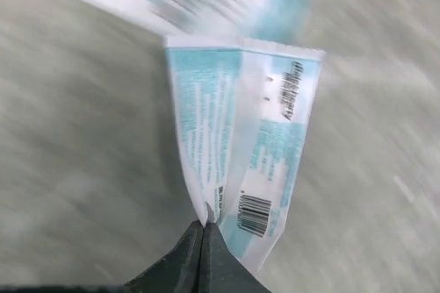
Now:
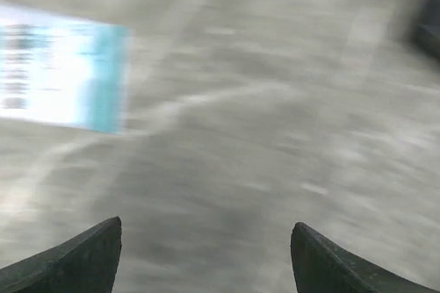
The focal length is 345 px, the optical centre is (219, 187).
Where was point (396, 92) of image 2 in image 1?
out of view
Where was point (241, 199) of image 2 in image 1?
[343, 182]
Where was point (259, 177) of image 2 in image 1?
[365, 163]
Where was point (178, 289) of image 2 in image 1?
hidden
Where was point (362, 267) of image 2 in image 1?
on the gripper
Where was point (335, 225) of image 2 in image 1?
[402, 222]
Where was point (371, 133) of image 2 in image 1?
out of view
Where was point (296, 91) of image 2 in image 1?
[426, 82]
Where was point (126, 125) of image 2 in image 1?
hidden
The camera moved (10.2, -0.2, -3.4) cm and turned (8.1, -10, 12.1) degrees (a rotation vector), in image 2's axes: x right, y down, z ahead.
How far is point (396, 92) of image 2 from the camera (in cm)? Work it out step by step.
Match in image 1: out of view, so can't triangulate
Depth by eye: about 26.4 cm
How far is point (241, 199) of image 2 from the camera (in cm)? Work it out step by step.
Match in image 1: (343, 182)
Lens distortion: small
Without the rotation = (343, 182) rotated by (-8.1, 10, -12.1) degrees = (417, 197)
Parallax in x = 417 - 241 = 176 px
Pixels from centre = 417 - 219 = 198 px
Depth = (focal length * move right - pixels from centre * move ahead) / parallax = (345 * 10.2 - 198 * (-3.4)) / 176 = (3519 - (-673.2)) / 176 = 4192.2 / 176 = 23.8 cm
